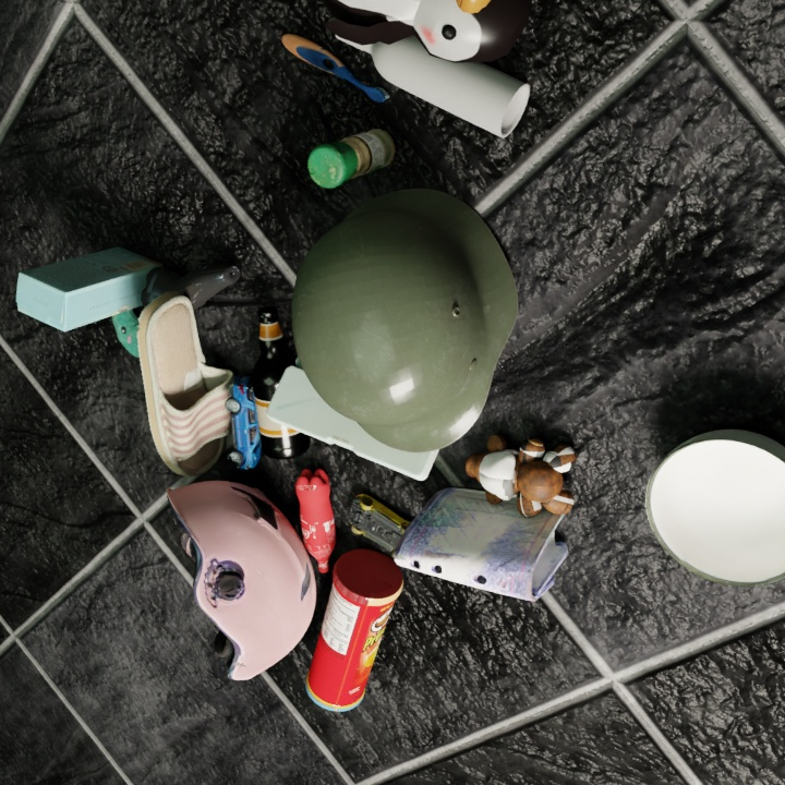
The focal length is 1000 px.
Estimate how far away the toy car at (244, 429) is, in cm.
124.0
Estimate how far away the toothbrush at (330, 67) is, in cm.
101.3
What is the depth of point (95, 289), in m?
1.173
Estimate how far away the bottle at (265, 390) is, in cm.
118.5
